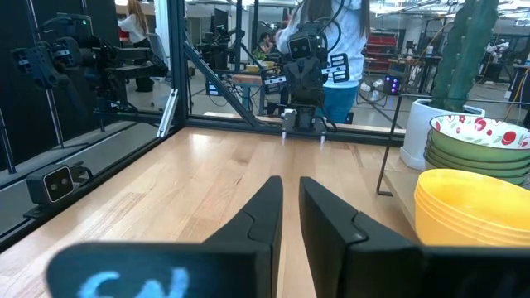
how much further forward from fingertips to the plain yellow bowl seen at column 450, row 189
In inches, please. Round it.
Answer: 7 in
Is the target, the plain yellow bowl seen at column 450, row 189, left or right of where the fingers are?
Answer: right
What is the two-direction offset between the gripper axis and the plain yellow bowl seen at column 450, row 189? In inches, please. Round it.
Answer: right by 8 in, down by 4 in
